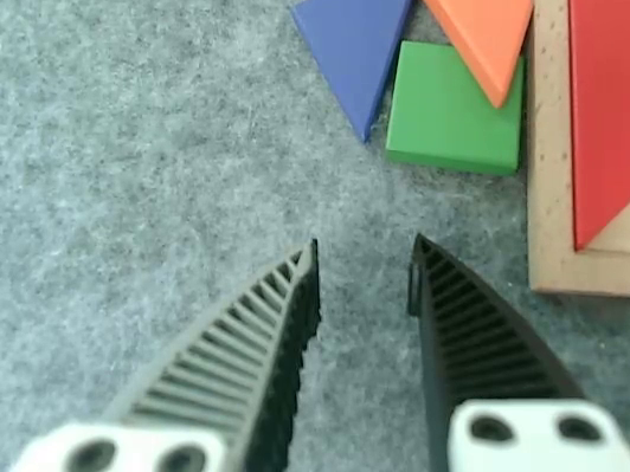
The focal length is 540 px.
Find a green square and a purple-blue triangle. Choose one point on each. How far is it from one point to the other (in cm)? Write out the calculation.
Green square: pixel (445, 123), depth: about 14.0 cm
Purple-blue triangle: pixel (351, 23), depth: about 15.0 cm
Gap in the image plane: about 3.8 cm
Depth gap = 15.0 - 14.0 = 1.0 cm
Total distance = sqrt(gap in the image plane^2 + depth gap^2) = sqrt(3.8^2 + 1.0^2) = 3.9 cm
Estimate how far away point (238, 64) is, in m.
0.156
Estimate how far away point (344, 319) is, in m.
0.140
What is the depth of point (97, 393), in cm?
13.9
